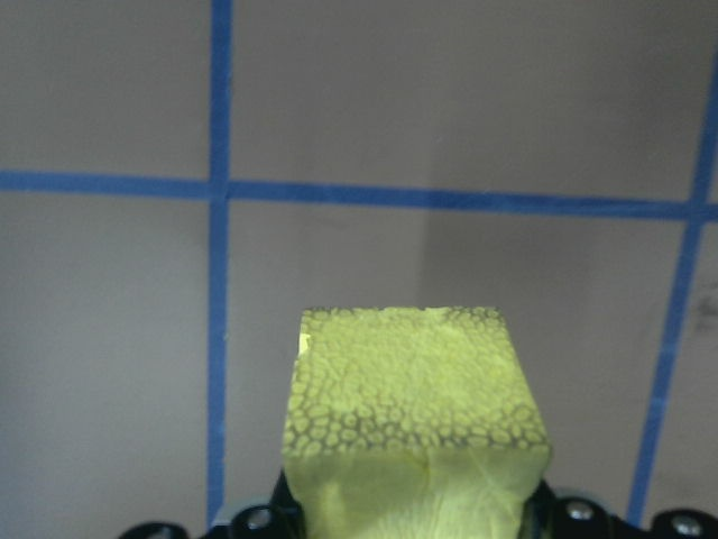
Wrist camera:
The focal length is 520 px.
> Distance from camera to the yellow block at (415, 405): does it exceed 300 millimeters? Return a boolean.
False
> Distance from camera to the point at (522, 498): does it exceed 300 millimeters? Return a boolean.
False
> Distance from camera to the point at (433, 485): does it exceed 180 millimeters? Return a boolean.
False
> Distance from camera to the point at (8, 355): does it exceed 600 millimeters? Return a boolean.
False
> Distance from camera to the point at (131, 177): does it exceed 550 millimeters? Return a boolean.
False
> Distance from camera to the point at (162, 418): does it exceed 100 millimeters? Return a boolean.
True
